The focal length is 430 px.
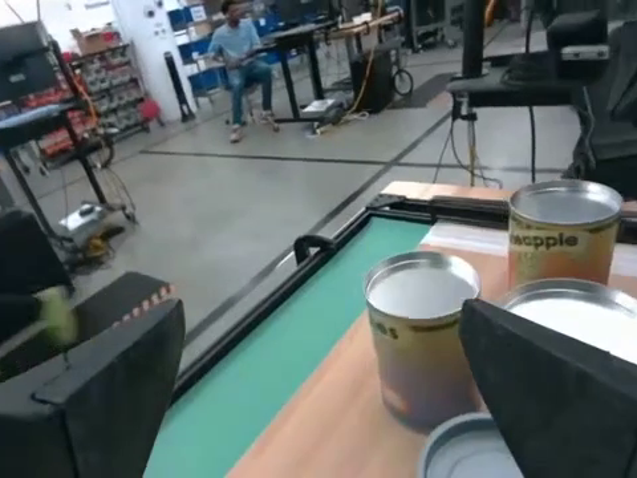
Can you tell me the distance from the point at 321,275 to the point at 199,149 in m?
4.59

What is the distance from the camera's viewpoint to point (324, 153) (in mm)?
3938

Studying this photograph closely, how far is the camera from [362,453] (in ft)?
0.91

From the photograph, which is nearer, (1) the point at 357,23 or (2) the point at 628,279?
(2) the point at 628,279

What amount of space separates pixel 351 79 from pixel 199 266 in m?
3.35

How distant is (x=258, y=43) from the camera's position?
14.907ft

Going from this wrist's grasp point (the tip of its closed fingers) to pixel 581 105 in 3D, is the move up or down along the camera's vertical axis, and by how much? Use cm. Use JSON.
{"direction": "up", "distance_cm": 20.0}

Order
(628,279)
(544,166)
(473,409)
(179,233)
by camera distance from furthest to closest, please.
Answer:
(179,233), (544,166), (628,279), (473,409)

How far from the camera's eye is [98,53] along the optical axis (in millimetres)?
5331

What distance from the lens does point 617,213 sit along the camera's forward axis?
290 mm

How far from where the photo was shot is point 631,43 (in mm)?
349

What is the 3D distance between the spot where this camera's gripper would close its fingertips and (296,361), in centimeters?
47.0

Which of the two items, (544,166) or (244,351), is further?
(544,166)

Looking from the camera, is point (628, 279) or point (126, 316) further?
point (126, 316)

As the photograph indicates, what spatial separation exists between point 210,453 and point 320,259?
368 millimetres

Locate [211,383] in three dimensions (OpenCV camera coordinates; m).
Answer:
(-0.140, 0.188, 0.551)

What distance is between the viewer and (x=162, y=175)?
14.238 feet

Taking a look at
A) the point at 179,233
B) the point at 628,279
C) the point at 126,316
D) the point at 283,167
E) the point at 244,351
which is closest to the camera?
the point at 628,279

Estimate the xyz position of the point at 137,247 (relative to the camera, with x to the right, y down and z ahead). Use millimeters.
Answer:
(-1322, 63, 3040)

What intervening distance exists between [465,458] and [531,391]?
0.390 ft

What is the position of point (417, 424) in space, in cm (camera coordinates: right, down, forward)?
(6.2, 11.7, 27.5)

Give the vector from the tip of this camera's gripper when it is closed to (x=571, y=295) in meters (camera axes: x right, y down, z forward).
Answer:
(0.128, 0.009, 0.121)

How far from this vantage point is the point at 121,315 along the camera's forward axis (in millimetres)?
2308

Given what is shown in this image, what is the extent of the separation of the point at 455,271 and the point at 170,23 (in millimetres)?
6531

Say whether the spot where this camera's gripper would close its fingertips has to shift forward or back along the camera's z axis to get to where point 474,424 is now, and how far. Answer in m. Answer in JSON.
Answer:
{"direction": "forward", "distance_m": 0.082}

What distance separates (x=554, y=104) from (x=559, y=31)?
0.66 metres

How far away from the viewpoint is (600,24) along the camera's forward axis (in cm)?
37.7
